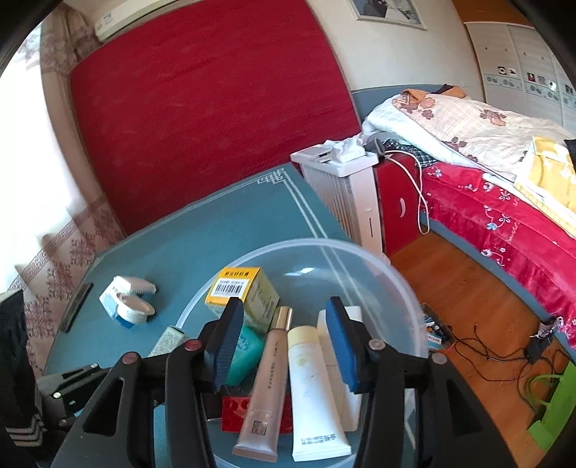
Question: Can you see whether the surface at (100, 226) or the white tube at (311, 389) is farther from the camera?
Answer: The surface at (100, 226)

Question: Which is nearer in depth, the surface at (300, 247) or the beige tube at (265, 385)?
Answer: The beige tube at (265, 385)

